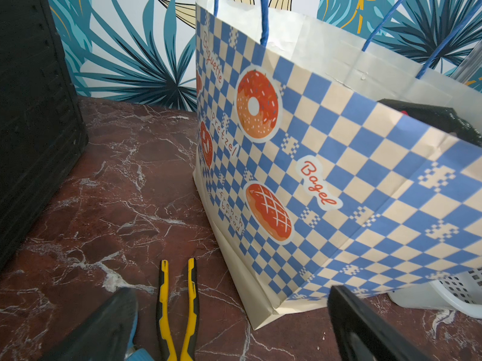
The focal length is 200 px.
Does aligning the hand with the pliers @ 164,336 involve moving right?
no
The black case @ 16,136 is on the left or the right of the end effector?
left
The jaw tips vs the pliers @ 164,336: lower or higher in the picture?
higher
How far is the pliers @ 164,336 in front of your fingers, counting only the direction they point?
0.07 metres
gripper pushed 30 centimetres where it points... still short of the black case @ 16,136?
no
